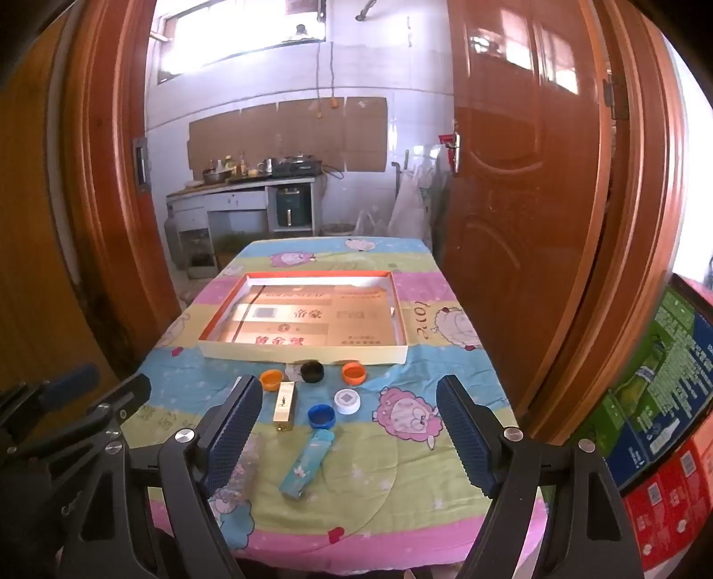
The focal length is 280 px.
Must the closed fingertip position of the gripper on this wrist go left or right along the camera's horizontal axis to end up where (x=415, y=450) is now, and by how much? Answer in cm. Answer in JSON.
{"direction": "right", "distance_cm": 6.6}

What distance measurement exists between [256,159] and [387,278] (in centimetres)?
211.2

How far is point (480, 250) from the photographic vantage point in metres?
0.892

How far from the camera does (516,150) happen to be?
1.881 ft

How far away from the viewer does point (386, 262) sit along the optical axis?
66.7 cm

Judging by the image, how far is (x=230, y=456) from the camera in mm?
77

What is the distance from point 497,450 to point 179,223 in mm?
2376

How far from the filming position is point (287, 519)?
0.188 meters

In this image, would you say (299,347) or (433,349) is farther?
(433,349)

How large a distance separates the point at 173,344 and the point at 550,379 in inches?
32.75

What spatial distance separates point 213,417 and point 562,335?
68.1cm

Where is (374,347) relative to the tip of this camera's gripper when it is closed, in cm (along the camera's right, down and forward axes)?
(2.9, 1.8, 22.1)

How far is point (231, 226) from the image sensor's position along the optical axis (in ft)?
6.932

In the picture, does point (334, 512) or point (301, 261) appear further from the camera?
point (301, 261)

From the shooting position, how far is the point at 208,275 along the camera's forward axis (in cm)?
210.1

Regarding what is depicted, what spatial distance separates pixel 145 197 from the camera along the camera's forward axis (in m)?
0.345

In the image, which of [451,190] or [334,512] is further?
[451,190]

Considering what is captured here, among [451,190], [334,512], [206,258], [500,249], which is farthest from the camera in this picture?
[206,258]

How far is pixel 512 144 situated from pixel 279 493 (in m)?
0.902

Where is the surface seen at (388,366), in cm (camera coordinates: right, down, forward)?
(4.9, 8.3, 36.4)

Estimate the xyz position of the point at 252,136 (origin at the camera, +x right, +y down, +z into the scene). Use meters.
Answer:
(-0.853, -1.443, 1.929)

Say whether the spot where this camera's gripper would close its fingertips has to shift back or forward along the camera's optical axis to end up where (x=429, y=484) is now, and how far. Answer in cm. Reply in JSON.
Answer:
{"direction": "forward", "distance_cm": 9.0}

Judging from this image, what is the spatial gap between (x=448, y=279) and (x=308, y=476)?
1.165 metres

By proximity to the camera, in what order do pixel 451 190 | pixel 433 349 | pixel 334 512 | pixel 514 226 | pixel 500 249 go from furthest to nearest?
pixel 451 190
pixel 500 249
pixel 514 226
pixel 433 349
pixel 334 512

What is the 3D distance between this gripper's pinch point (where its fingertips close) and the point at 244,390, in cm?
5.3

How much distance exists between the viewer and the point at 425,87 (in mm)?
1677

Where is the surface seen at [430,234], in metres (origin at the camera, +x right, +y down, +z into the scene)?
(0.492, -0.445, 1.641)
